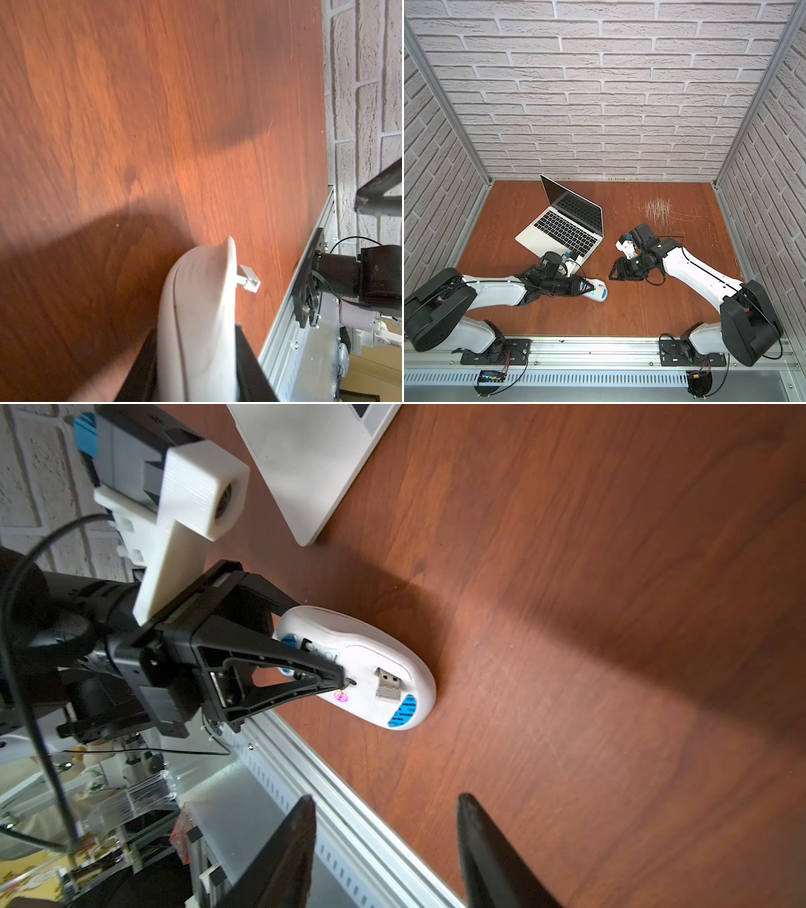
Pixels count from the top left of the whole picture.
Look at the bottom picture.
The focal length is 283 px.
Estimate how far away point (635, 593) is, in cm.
11.9
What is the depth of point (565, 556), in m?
0.131
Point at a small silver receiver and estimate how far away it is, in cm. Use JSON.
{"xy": [388, 684], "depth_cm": 16.9}
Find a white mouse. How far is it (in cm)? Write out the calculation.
Pixel: (361, 665)
Opposite edges: (276, 627), (433, 705)
Span in pixels = sqrt((433 - 276)**2 + (705 - 627)**2) = 175 px
Real span ~ 10.4 cm
Distance from the camera = focal length * real span / span in pixels = 283 * 10.4 / 175 = 16.8 cm
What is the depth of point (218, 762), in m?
0.491
